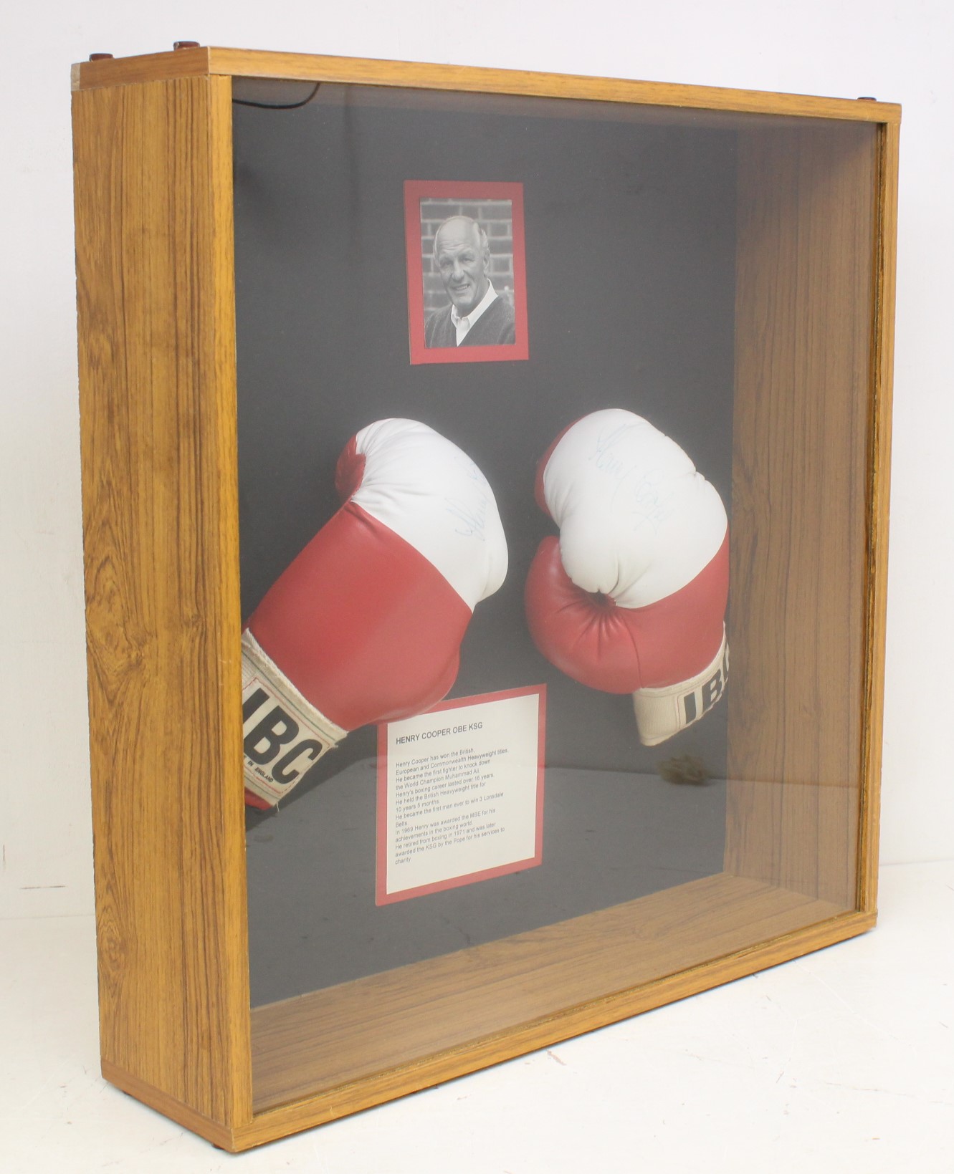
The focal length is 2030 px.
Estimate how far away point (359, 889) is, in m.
1.394
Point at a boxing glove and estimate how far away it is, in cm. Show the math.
Location: (369, 602)
Opposite edges: (249, 803), (457, 448)
Apparent size = √((457 - 249)² + (803 - 448)²) = 411 px
Physical size ≈ 26.8 cm
Distance from the camera = focal length × physical size / apparent size = 2030 × 26.8 / 411 = 132.4 cm
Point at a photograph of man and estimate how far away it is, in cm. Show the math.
Location: (468, 290)
Opposite edges: (456, 216), (475, 345)
Apparent size = √((475 - 456)² + (345 - 216)²) = 130 px
Physical size ≈ 8.8 cm
Distance from the camera = focal length × physical size / apparent size = 2030 × 8.8 / 130 = 137.4 cm
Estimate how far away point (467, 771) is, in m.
1.437
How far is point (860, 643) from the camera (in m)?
1.557
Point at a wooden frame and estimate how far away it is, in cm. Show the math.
Location: (196, 615)
Opposite edges: (262, 1141), (632, 89)
Apparent size = √((632 - 262)² + (1141 - 89)²) = 1115 px
Physical size ≈ 72.8 cm
Distance from the camera = focal length × physical size / apparent size = 2030 × 72.8 / 1115 = 132.5 cm
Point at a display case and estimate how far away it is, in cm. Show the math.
Location: (468, 556)
Opposite edges: (385, 1098), (542, 79)
Apparent size = √((542 - 385)² + (1098 - 79)²) = 1031 px
Physical size ≈ 70.2 cm
Distance from the camera = focal length × physical size / apparent size = 2030 × 70.2 / 1031 = 138.2 cm
